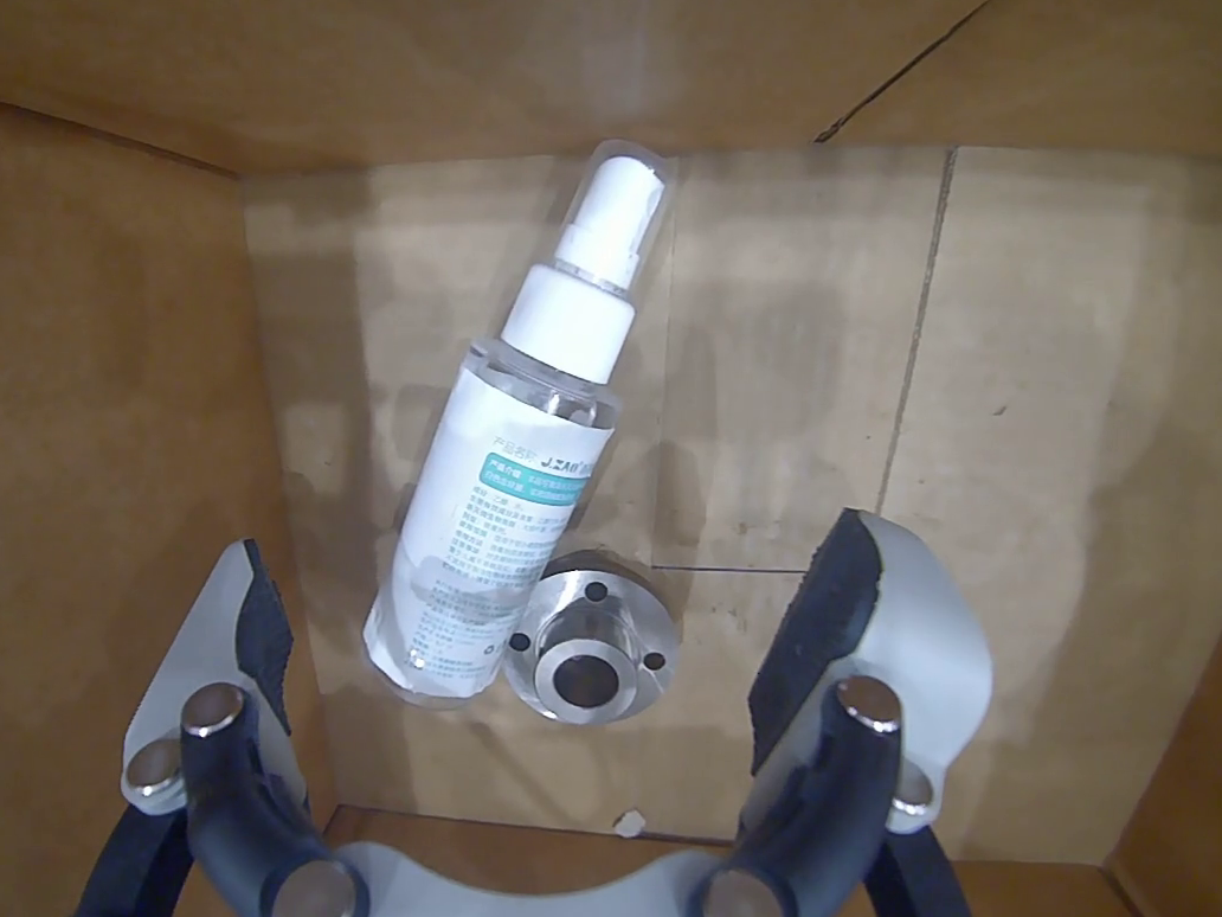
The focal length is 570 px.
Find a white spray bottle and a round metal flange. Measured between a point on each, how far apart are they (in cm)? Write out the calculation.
White spray bottle: pixel (529, 418), depth ≈ 12.5 cm
Round metal flange: pixel (592, 653), depth ≈ 15.5 cm
Difference in the image plane ≈ 6.1 cm
Depth difference = 15.5 - 12.5 = 3.0 cm
Total distance = sqrt(difference in the image plane^2 + depth difference^2) = sqrt(6.1^2 + 3.0^2) = 6.8 cm
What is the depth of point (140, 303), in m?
0.123
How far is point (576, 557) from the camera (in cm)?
16.7
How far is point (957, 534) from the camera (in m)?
0.153
